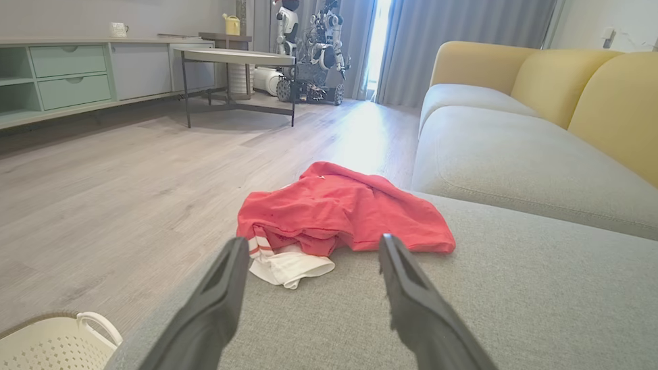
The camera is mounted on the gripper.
how far apart point 552,238 and the garment at pixel 346,207
Measure in cm.
Answer: 28.4 centimetres
Determine the additional camera distance of point 190,202 over the garment at pixel 346,207. Measure in cm.
Answer: 86.5 centimetres
In this picture, how far from the camera is point 444,17, in cm?
Answer: 351.2 centimetres
What's the camera's distance to point 396,246, in cm?
Answer: 9.9 centimetres
How far into the scene is point 463,77, counting from the camera, in cm?
Answer: 284.5 centimetres
Is point 512,274 in front of point 143,12, as seen from the camera? Yes or no?
Answer: yes
